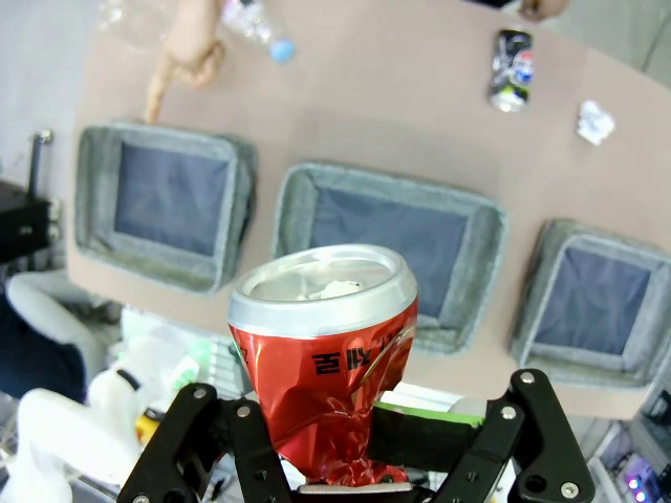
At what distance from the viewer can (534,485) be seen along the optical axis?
0.070 m

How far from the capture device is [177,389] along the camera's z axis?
760 mm

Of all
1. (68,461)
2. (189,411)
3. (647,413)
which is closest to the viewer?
(189,411)

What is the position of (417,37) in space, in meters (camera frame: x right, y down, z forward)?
(0.117, -0.311, 0.465)

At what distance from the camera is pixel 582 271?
1.656 feet

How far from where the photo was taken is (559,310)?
528 millimetres

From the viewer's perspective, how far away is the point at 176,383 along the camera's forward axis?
754 millimetres

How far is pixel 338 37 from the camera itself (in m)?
0.480

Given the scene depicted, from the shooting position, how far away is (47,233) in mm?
1632

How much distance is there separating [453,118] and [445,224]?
149mm

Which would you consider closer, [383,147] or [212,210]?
[383,147]

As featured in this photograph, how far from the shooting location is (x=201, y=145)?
0.538 metres

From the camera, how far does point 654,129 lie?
0.433 meters

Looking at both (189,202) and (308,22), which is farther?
(189,202)

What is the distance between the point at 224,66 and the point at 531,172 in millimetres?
476

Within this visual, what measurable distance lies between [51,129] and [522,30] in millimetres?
2070

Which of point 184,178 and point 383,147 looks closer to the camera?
point 383,147

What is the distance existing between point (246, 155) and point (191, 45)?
19.4 cm

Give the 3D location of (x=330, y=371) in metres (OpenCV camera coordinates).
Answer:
(-0.001, 0.025, 0.084)

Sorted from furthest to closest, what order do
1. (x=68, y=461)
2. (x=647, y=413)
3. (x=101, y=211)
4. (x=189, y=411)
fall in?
(x=647, y=413) → (x=101, y=211) → (x=68, y=461) → (x=189, y=411)

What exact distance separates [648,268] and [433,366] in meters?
0.408

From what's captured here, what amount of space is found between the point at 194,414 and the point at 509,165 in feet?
1.701

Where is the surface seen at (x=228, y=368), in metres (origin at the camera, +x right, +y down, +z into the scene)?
(-0.233, 0.236, 0.803)
